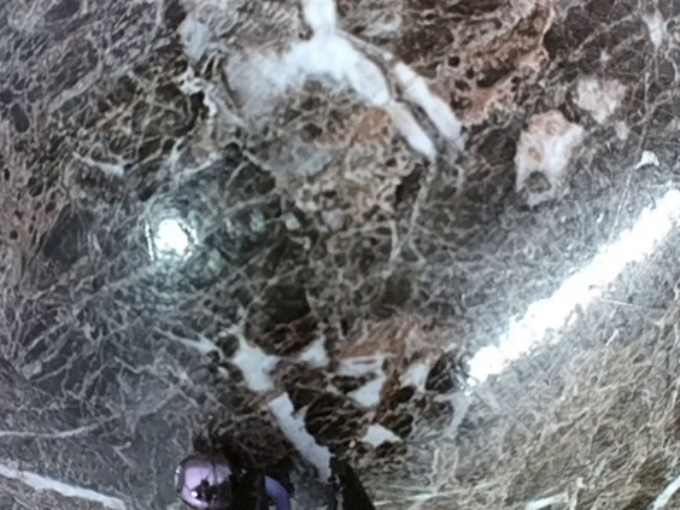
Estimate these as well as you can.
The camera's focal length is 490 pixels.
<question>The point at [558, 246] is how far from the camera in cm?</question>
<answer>8</answer>
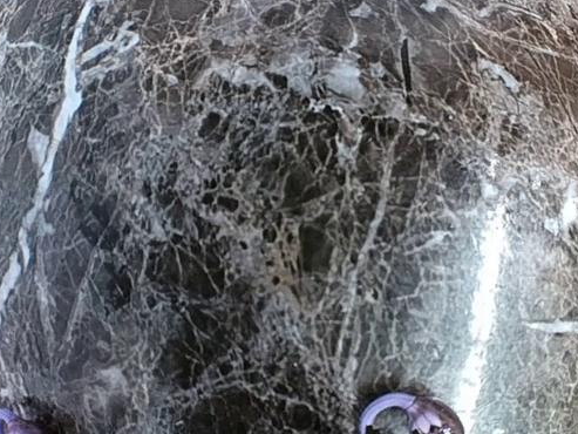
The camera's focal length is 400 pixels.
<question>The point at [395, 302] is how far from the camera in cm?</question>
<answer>10</answer>
